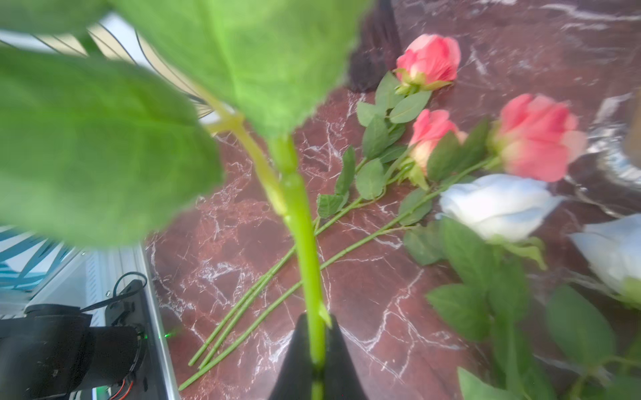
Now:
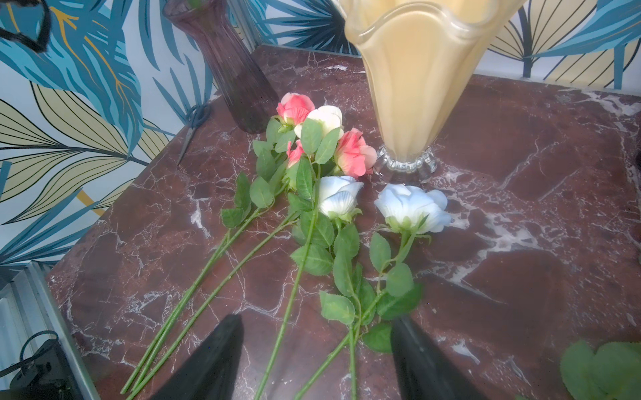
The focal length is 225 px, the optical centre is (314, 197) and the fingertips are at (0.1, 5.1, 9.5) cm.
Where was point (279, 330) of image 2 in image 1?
[373, 375]
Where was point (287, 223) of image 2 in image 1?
[399, 227]
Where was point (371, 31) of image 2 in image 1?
out of view
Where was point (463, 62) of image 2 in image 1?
out of view
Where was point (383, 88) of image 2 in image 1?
out of view
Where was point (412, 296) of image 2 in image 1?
out of view
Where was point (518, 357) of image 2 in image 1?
out of view
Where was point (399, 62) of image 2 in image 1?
out of view
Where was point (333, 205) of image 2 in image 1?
[505, 227]
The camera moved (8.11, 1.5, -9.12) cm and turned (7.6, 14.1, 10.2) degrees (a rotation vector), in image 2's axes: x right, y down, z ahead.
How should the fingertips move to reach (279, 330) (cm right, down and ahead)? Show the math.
In image 1: (373, 375)
Lens distortion: small
Corrected for the turn = (373, 375) rotated by (-7.6, -14.1, -10.2) degrees = (355, 408)
Shift in y = 408 - 330 = 78 px
Pixels from centre = 408 - 197 = 211 px
Depth = (focal length * move down - pixels from centre * move ahead) / shift = (225 * 1.5 - 211 * (-9.12)) / 78 = (337.5 - (-1924.32)) / 78 = 2261.82 / 78 = 29.0 cm
Right of the camera: about -4.6 cm
Down from the camera: about 16.0 cm
Offset = (right, down, depth) - fingertips = (-4.6, 16.0, 29.0) - (0.1, 5.1, 9.5) = (-4.7, 10.9, 19.5) cm
Between the fingers? no
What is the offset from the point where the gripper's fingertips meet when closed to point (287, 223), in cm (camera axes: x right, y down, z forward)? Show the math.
In image 1: (399, 227)
Lens distortion: small
Corrected for the turn = (399, 227) rotated by (-7.6, -14.1, -10.2) degrees = (348, 245)
Shift in x = 348 - 287 = 61 px
Pixels from centre = 348 - 314 = 34 px
Depth = (focal length * move right - pixels from centre * move ahead) / shift = (225 * 8.11 - 34 * (-9.12)) / 61 = (1824.75 - (-310.08)) / 61 = 2134.83 / 61 = 35.0 cm
Right of the camera = (x - centre x) * depth / focal length = (287 - 314) * 35.0 / 225 = -4.2 cm
Down from the camera = (y - centre y) * depth / focal length = (223 - 197) * 35.0 / 225 = 4.0 cm
Offset = (right, down, depth) - fingertips = (-4.2, 4.0, 35.0) - (0.1, 5.1, 9.5) = (-4.3, -1.1, 25.5) cm
Between the fingers? no
